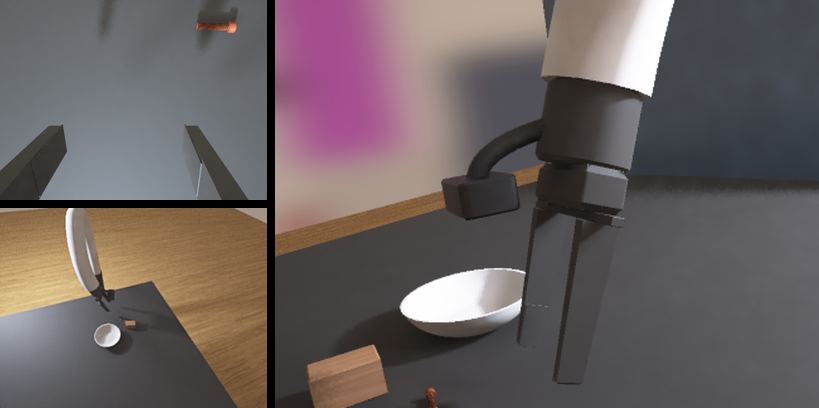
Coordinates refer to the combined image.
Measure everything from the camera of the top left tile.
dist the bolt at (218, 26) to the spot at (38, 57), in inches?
approx 5.6in
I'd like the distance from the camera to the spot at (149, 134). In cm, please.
About 15.1cm from the camera.
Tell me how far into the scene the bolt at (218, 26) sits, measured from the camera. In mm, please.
Somewhere near 138mm.
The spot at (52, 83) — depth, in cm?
I'd say 15.9cm.
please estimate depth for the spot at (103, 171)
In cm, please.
Maybe 15.5cm.
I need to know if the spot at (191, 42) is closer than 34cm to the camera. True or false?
true
